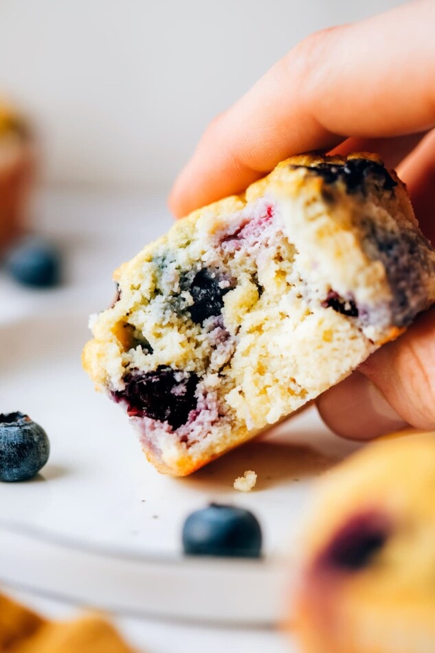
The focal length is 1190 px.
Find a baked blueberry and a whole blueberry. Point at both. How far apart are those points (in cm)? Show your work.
Baked blueberry: pixel (353, 174), depth ~ 21.4 cm
Whole blueberry: pixel (222, 533), depth ~ 19.7 cm
Gap in the image plane ~ 6.6 cm
Depth gap = 21.4 - 19.7 = 1.7 cm
Distance = sqrt(gap in the image plane**2 + depth gap**2) = sqrt(6.6**2 + 1.7**2) = 6.8 cm
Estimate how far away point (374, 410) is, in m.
0.253
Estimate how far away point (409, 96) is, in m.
0.214
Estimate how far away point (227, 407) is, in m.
0.235
